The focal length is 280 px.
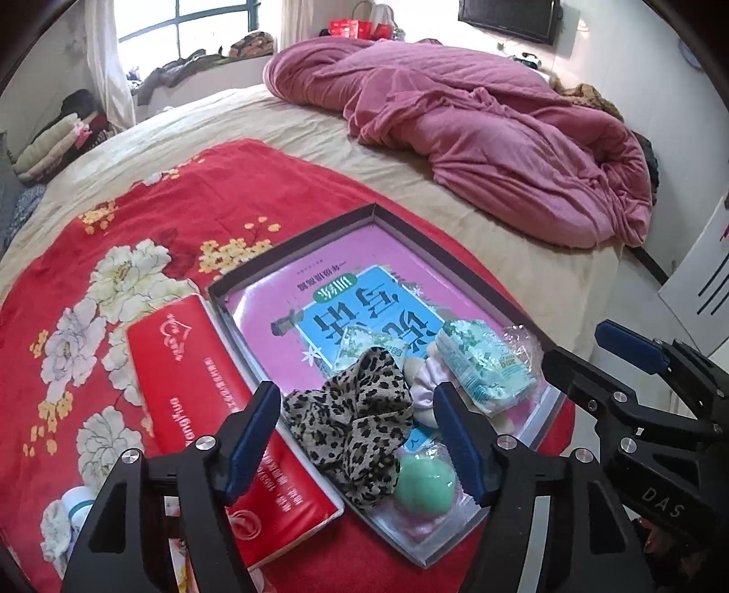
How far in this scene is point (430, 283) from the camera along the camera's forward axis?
0.971ft

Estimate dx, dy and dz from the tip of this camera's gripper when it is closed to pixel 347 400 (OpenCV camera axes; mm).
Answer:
(-7, 19, 36)

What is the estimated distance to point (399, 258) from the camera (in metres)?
0.314

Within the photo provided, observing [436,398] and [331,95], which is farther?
[331,95]

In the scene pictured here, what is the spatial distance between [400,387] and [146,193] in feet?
1.857

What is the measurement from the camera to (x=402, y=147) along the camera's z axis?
0.516 meters

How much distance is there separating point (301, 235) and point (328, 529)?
277 mm

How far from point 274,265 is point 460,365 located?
8.27 inches

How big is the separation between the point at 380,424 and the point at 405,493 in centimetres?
5.3

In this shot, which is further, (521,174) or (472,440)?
(521,174)

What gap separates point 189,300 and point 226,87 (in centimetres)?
288.7

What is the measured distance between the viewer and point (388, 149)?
1.743 ft

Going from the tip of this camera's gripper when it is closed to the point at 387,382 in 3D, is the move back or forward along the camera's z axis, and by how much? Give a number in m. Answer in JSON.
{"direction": "forward", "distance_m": 0.032}

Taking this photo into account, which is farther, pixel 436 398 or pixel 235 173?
pixel 235 173

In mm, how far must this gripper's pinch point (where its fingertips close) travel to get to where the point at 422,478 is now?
85

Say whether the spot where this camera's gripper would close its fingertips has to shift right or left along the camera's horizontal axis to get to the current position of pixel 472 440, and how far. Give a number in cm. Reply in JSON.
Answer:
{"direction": "right", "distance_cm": 3.7}

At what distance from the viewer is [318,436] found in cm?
15.5

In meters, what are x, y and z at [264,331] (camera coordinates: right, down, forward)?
(-0.088, 0.018, 0.253)

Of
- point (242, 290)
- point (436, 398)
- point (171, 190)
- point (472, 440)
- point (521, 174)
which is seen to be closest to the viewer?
point (472, 440)

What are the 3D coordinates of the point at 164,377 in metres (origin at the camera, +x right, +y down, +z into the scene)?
(-0.118, 0.040, 0.138)

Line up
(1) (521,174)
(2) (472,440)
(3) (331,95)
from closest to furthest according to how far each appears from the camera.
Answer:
1. (2) (472,440)
2. (1) (521,174)
3. (3) (331,95)

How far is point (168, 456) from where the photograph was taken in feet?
0.216

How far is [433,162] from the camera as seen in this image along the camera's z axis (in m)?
0.435

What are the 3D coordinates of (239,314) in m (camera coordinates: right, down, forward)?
(-0.117, 0.002, 0.258)

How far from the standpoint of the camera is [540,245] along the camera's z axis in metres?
0.369

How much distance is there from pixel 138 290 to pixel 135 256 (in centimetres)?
7.7

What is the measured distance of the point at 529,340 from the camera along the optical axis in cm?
21.3
